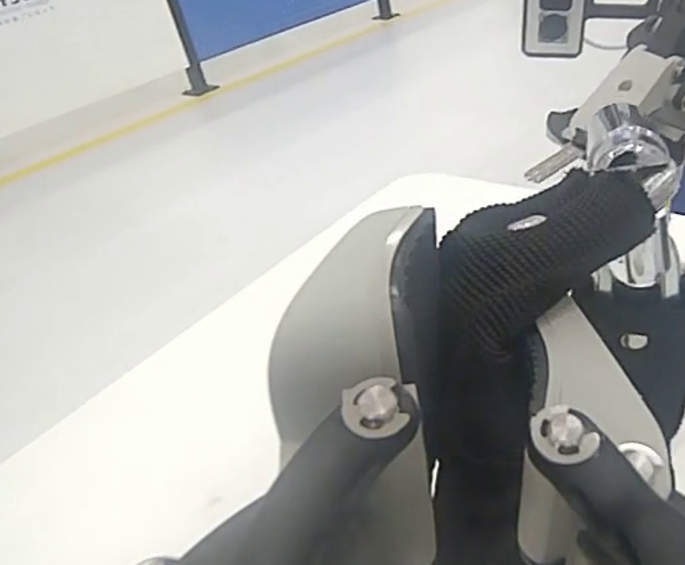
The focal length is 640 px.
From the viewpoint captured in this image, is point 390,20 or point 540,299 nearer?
point 540,299

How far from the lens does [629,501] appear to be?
7.4 cm

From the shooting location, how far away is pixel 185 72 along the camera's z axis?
3.500 metres

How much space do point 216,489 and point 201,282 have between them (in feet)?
5.033

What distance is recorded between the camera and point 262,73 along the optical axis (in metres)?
3.577

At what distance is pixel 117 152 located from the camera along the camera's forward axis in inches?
117.91

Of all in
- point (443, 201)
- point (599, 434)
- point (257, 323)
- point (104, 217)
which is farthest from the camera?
point (104, 217)

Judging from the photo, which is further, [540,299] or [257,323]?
[257,323]

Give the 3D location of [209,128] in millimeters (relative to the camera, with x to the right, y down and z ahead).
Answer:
(-584, -691, 3011)

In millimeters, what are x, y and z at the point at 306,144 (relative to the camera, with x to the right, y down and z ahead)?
(-139, -557, 2640)

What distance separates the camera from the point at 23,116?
303.1cm

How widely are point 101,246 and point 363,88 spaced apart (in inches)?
56.70

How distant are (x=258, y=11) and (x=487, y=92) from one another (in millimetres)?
1460

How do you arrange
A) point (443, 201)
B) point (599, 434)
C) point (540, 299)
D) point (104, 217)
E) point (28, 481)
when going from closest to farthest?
point (599, 434) < point (540, 299) < point (28, 481) < point (443, 201) < point (104, 217)

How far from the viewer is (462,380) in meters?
0.110

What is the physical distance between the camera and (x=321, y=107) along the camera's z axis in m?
2.973

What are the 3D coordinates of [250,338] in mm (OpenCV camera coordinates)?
(-80, 50, 603)

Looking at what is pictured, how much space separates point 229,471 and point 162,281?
62.90 inches

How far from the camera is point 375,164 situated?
2339mm

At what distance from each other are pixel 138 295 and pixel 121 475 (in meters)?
1.535

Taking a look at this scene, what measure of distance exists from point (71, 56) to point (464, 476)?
3346 mm

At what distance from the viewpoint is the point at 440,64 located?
312.8 centimetres

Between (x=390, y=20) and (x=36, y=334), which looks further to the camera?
(x=390, y=20)
